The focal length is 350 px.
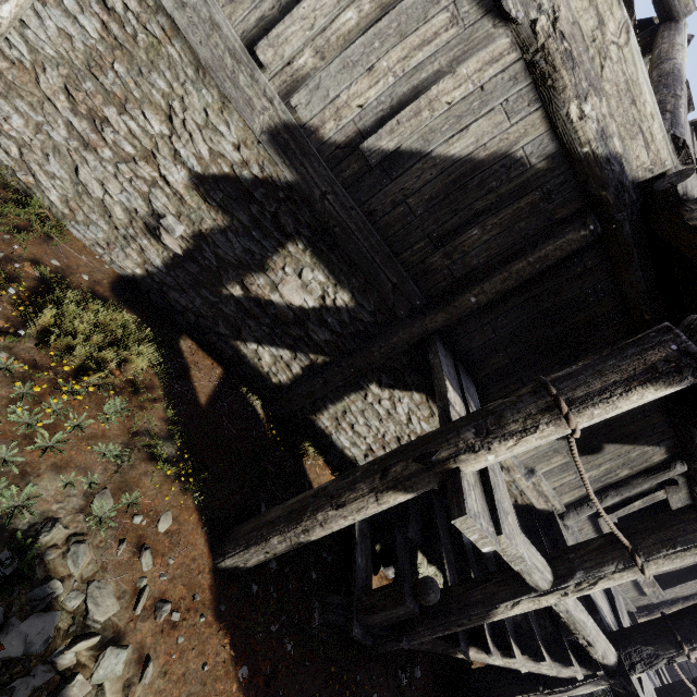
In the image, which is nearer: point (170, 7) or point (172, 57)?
point (170, 7)

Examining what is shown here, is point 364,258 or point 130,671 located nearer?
point 130,671

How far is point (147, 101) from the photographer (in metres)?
3.49

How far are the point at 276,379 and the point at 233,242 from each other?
6.67 ft

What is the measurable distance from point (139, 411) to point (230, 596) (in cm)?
211

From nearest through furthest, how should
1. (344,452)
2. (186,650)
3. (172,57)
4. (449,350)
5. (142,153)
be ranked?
1. (186,650)
2. (172,57)
3. (142,153)
4. (449,350)
5. (344,452)

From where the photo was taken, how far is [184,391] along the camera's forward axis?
4316 mm

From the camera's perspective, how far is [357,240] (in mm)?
4066

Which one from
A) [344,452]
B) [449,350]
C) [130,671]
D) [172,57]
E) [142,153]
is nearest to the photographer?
[130,671]

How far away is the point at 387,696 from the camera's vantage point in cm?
439

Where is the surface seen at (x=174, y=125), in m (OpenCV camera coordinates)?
(-1.78, -2.29, 3.58)

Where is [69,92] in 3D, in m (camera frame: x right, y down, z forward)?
(-2.78, -2.55, 3.46)

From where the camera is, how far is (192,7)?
310cm

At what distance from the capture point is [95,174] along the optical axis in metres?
3.84

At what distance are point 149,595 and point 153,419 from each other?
162cm

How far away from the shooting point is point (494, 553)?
719cm

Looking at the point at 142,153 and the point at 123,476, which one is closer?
the point at 123,476

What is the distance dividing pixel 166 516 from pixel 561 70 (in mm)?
5639

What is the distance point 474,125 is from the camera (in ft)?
11.7

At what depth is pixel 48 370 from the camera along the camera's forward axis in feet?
10.6

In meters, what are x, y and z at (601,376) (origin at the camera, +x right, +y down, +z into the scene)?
(1.80, 0.20, 2.48)

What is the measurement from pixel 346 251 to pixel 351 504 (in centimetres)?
274

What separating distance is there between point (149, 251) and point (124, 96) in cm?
155
